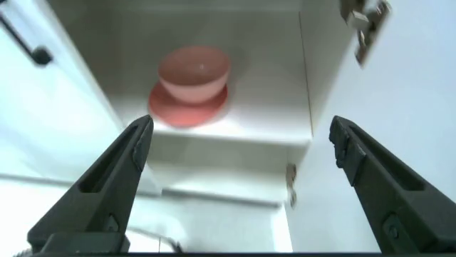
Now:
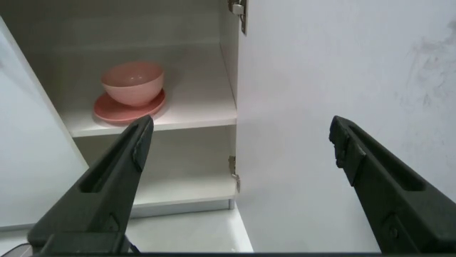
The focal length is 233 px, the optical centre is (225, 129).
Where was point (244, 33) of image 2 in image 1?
[359, 62]
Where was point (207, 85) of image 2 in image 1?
[279, 82]
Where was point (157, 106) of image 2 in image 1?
[218, 107]
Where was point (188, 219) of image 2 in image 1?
[232, 207]
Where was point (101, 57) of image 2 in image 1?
[161, 25]
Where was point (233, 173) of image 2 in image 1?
[290, 185]
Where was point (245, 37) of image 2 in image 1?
[359, 64]
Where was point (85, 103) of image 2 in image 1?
[141, 89]
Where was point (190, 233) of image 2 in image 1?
[233, 222]
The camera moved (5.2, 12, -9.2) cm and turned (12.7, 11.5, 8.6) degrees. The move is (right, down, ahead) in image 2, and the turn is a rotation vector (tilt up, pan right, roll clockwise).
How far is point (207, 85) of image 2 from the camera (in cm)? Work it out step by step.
In image 1: (279, 82)
Lens distortion: small
Without the rotation = (279, 82) rotated by (-12.7, -11.5, -8.6) degrees = (227, 131)
Disparity in y = 131 - 85 = 46 px
Pixels from centre = 131 - 129 = 2 px
Depth = (focal length · move down - pixels from centre · move ahead) / disparity = (233 · 12 - 2 · (-9.2)) / 46 = (2796 - (-18.4)) / 46 = 2814.4 / 46 = 61.2 cm
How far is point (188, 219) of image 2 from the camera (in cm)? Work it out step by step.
In image 1: (232, 207)
Lens distortion: small
Without the rotation = (232, 207) rotated by (-12.7, -11.5, -8.6) degrees = (200, 273)
Disparity in y = 273 - 219 = 54 px
Pixels from centre = 273 - 129 = 144 px
Depth = (focal length · move down - pixels from centre · move ahead) / disparity = (233 · 12 - 144 · (-9.2)) / 54 = (2796 - (-1324.8)) / 54 = 4120.8 / 54 = 76.3 cm
